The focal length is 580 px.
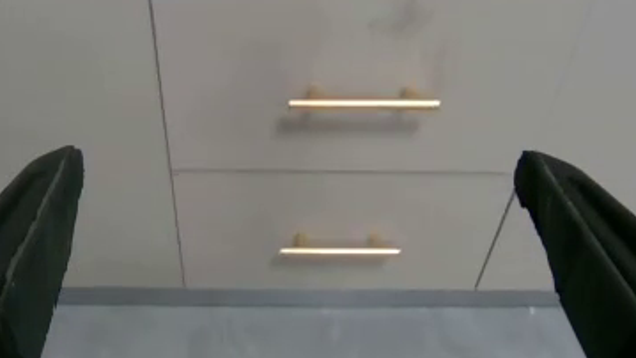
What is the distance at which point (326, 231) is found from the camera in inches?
30.74

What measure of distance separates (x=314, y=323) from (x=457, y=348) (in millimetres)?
208

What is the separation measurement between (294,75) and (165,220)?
27.1cm

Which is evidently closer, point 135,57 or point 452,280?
point 135,57

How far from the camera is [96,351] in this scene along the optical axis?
0.783 meters

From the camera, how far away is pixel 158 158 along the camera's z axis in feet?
2.181

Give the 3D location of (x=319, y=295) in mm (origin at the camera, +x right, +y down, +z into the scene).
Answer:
(0, 177, 889)

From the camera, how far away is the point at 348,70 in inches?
24.01

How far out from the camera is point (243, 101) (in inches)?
24.55

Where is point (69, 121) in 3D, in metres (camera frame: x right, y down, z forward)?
(-0.275, -0.064, 0.617)

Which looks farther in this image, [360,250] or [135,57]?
[360,250]

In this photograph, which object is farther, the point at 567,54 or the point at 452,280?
the point at 452,280

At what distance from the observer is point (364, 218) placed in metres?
0.769

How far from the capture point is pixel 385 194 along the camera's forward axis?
74.2cm

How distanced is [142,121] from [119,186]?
10.8cm

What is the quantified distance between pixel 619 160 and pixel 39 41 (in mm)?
679

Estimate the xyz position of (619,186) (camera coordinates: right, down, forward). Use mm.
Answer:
(379, 10, 775)

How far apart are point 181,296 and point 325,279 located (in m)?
0.213

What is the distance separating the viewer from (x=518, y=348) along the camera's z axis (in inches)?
34.13

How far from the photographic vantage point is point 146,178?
68.5cm

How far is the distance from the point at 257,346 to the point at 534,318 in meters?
0.419
